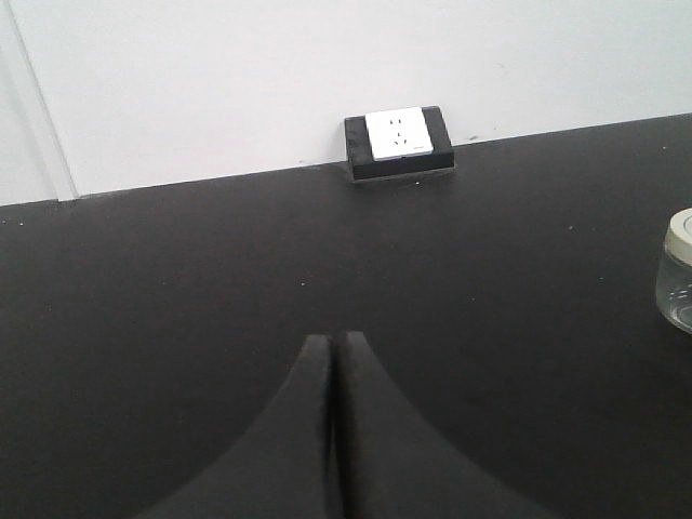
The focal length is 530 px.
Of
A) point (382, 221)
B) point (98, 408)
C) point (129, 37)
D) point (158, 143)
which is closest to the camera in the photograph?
point (98, 408)

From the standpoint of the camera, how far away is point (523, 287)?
0.50 meters

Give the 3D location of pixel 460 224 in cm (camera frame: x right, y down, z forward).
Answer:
(14.5, -1.1, 61.8)

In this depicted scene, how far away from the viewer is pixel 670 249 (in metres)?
0.40

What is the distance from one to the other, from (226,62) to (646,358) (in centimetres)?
63.0

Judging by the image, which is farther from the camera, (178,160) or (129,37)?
(178,160)

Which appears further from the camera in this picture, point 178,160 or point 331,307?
point 178,160

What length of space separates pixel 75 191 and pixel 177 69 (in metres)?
0.25

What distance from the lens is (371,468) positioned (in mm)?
68

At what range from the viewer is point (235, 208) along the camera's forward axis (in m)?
0.73

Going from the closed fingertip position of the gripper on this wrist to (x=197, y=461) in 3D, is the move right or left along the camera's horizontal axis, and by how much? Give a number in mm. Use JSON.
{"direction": "left", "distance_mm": 92}

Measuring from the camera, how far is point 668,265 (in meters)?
0.40

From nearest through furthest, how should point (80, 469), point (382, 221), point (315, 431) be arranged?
point (315, 431)
point (80, 469)
point (382, 221)

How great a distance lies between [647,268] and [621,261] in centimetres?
2.3

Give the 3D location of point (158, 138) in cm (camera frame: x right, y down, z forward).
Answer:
(-26.6, -14.3, 81.0)

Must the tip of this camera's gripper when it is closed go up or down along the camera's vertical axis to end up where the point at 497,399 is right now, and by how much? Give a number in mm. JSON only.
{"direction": "down", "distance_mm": 87}

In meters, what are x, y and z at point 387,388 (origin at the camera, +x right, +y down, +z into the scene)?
(0.009, 0.027, 0.092)

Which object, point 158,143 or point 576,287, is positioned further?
point 158,143

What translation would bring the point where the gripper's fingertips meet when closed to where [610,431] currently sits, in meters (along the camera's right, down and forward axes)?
(0.176, 0.097, 0.224)

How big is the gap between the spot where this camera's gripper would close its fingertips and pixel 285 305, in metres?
0.40

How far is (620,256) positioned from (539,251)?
73 mm

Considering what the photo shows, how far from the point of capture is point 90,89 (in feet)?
2.51

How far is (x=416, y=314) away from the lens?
1.564ft

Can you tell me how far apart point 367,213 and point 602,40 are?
46.0 cm

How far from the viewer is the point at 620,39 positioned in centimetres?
80.1

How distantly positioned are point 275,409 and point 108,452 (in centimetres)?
34.6

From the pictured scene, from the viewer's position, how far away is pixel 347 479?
91 millimetres
